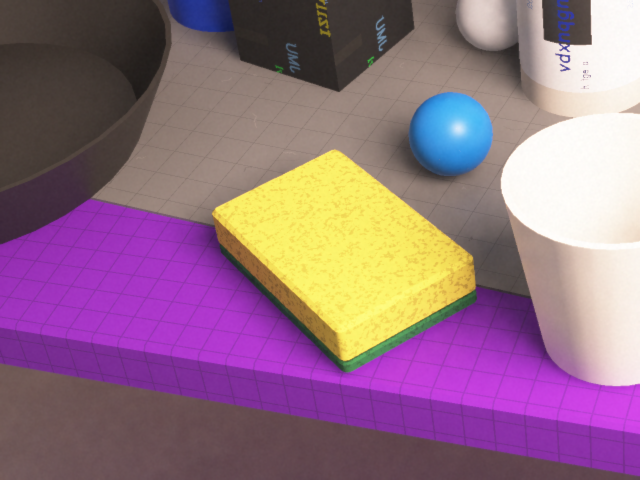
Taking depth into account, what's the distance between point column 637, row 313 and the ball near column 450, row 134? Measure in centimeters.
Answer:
16.0
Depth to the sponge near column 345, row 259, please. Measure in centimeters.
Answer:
63.9
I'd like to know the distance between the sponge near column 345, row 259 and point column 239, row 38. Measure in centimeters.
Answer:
21.5
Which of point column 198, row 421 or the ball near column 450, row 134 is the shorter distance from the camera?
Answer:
ball near column 450, row 134
